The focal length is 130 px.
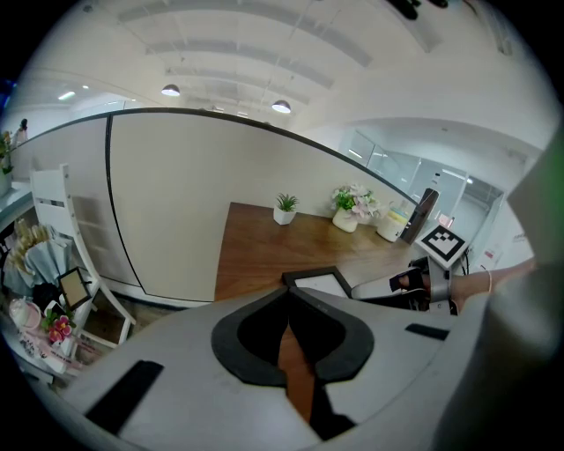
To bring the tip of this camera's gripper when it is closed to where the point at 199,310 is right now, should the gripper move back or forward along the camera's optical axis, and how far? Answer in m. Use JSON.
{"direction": "back", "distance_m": 0.049}

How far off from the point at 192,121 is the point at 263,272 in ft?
1.49

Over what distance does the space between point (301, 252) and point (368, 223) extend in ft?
2.02

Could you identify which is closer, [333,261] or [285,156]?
[333,261]

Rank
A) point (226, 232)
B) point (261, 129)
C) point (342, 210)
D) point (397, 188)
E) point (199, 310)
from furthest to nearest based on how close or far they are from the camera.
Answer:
point (397, 188), point (342, 210), point (261, 129), point (226, 232), point (199, 310)

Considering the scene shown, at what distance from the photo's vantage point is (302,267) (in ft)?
0.85

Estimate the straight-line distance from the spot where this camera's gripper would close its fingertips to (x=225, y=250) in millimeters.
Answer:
177

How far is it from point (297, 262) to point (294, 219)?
21.2cm

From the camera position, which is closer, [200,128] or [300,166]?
[200,128]

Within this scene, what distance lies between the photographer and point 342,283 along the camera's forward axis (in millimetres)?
227

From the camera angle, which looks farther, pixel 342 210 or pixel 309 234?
pixel 342 210

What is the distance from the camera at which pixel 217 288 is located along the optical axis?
16.9 cm

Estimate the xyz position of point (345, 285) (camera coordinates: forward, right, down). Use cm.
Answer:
(22.2, 11.4, 11.7)

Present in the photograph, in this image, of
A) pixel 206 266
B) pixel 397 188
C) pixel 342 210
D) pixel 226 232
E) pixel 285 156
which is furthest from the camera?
pixel 397 188

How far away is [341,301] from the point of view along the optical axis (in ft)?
0.25

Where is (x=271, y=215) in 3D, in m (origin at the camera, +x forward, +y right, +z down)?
(0.434, -0.043, -0.027)

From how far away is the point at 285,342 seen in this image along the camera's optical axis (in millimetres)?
129

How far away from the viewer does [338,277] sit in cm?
24.0

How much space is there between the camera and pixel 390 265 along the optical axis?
363 mm

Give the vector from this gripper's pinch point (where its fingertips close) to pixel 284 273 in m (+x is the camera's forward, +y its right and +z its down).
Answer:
(0.106, -0.009, 0.031)

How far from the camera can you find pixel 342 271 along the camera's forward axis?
0.913ft

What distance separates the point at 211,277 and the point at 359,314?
683 millimetres

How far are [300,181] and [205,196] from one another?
1.114ft

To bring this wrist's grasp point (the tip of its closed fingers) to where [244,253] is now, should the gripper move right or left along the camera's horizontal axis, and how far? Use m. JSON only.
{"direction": "left", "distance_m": 0.086}

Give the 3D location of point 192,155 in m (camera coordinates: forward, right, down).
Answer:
(0.333, -0.283, -0.209)

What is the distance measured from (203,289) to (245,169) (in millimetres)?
639

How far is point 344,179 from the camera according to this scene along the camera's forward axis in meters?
0.52
